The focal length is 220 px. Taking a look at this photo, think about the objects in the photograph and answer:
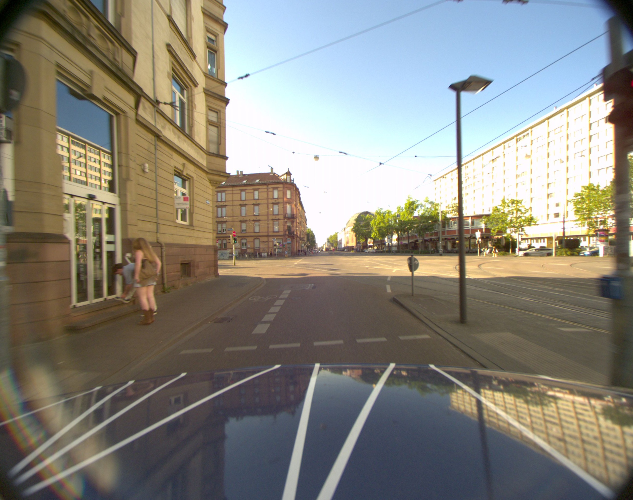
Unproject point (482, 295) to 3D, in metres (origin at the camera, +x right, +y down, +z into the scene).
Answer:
(6.43, 1.68, 8.68)

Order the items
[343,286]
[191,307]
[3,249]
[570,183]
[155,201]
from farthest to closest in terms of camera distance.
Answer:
1. [570,183]
2. [343,286]
3. [155,201]
4. [191,307]
5. [3,249]

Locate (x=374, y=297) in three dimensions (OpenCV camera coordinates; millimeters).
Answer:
(2120, 1670, 8323)

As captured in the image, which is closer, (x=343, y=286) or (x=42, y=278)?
(x=42, y=278)

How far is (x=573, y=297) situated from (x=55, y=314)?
14877mm

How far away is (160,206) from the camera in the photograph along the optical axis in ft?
25.8

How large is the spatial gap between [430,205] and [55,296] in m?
55.6

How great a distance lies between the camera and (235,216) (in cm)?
5125

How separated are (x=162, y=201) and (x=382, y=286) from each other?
9.80 meters

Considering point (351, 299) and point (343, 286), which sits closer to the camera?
point (351, 299)

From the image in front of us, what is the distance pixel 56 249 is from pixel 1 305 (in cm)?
100

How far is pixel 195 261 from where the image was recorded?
9.86 m

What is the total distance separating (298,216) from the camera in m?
57.0

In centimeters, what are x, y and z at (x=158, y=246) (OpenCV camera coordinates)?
(-539, -21, 750)

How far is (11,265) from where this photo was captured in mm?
3377

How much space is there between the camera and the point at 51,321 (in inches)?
147

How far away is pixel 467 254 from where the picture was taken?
4824 centimetres

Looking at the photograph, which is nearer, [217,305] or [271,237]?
[217,305]

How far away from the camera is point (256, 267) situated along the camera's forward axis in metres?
20.3

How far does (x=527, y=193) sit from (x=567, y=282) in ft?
251

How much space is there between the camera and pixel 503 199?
76.0 meters

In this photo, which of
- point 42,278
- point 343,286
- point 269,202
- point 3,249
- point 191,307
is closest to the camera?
point 3,249

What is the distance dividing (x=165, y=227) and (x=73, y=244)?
386 cm
